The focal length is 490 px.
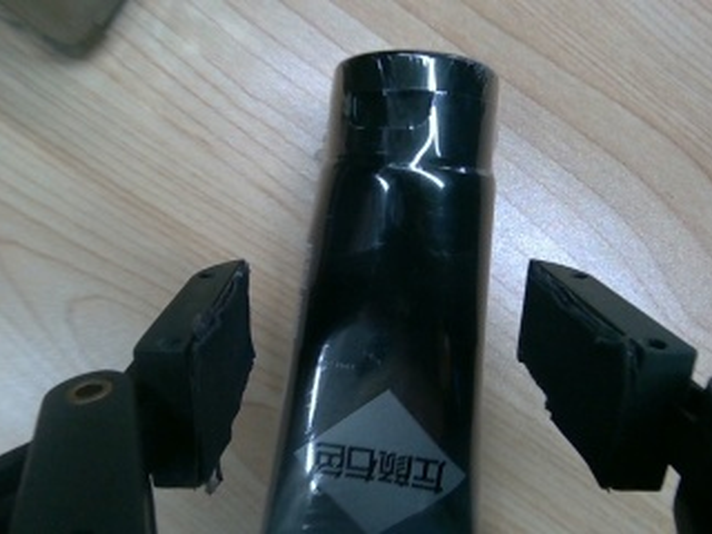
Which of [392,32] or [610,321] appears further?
[392,32]

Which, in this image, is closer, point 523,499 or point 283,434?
point 283,434

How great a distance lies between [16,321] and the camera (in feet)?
0.431

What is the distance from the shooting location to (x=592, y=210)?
0.445 ft

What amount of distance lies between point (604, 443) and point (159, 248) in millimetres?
114

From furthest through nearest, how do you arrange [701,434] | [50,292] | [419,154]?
[50,292] → [419,154] → [701,434]

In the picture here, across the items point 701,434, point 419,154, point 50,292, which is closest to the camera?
point 701,434

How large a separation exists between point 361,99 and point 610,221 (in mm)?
81

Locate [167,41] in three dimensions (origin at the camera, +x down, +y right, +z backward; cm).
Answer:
(-6.3, -5.3, -13.3)

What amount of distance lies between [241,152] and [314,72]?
0.030 meters

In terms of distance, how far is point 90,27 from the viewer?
0.426ft

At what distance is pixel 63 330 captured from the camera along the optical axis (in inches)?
5.19

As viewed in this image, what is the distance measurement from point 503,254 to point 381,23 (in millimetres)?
73

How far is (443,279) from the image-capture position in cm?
10.1

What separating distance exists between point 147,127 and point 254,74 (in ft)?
0.109

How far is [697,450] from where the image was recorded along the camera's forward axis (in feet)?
0.210

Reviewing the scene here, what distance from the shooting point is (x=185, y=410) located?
0.220 feet

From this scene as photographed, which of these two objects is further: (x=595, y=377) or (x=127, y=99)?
(x=127, y=99)

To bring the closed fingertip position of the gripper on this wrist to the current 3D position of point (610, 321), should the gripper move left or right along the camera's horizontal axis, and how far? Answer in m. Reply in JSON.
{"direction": "right", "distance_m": 0.033}

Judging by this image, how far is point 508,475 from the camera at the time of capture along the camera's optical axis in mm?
134

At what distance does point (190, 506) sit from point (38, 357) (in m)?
0.059

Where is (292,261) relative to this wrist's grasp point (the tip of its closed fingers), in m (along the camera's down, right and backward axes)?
(-0.008, -0.024, -0.021)

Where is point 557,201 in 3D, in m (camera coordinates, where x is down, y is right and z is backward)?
(-0.018, 0.056, -0.135)

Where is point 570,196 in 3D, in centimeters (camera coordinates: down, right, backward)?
(-2.0, 6.0, -13.6)

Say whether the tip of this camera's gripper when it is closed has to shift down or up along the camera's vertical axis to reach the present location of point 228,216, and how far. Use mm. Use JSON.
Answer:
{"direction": "up", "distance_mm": 20}

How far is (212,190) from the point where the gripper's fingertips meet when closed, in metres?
0.058

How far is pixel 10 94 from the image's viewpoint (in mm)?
132
